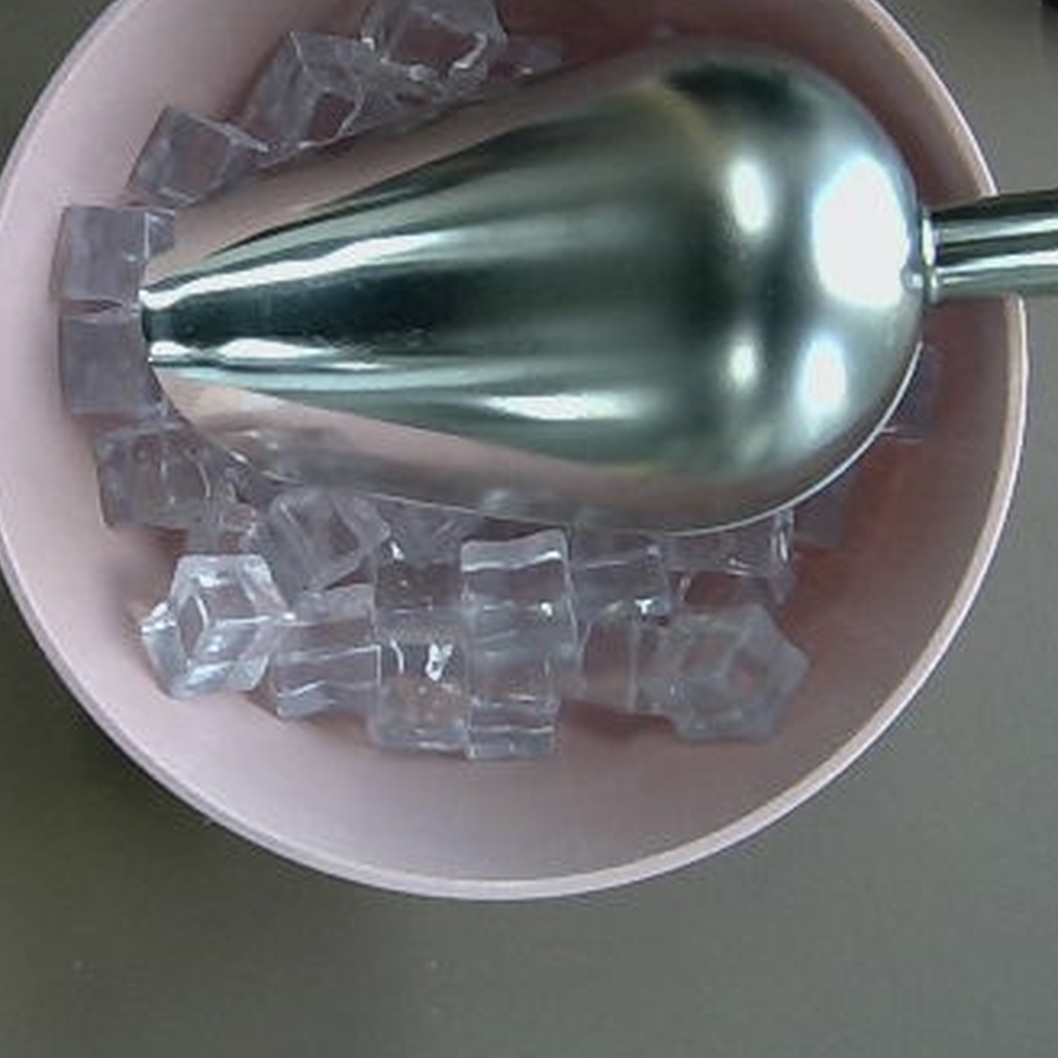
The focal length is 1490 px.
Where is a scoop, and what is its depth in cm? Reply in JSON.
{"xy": [633, 314], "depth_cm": 26.7}
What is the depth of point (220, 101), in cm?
33.1
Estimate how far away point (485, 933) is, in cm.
37.6
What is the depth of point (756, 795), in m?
0.282
